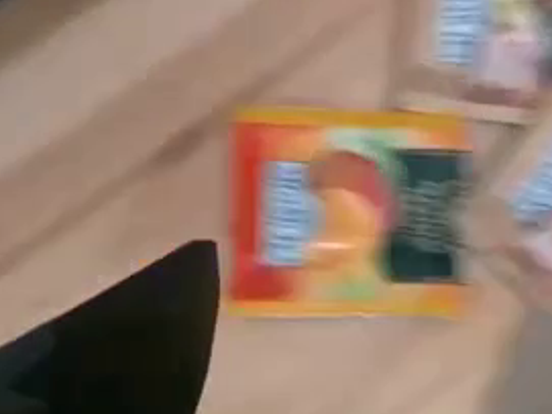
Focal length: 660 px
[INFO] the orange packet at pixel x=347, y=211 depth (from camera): 20.7 centimetres
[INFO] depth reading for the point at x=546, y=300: 21.3 centimetres
